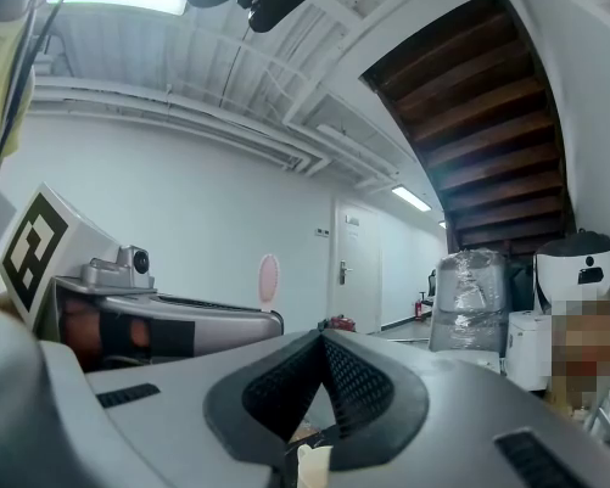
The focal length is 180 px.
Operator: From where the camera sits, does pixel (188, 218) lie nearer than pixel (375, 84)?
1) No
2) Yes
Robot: 1
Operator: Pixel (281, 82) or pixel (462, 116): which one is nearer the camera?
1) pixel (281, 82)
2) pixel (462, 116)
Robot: 2
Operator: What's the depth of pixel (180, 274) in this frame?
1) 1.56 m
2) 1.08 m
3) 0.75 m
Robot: 1
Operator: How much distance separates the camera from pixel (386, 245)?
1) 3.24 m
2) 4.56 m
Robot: 1
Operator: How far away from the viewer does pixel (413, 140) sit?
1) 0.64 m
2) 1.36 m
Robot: 2
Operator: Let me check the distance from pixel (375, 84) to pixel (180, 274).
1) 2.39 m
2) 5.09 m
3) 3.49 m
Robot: 1
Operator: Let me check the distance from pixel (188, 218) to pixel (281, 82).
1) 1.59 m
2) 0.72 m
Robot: 1
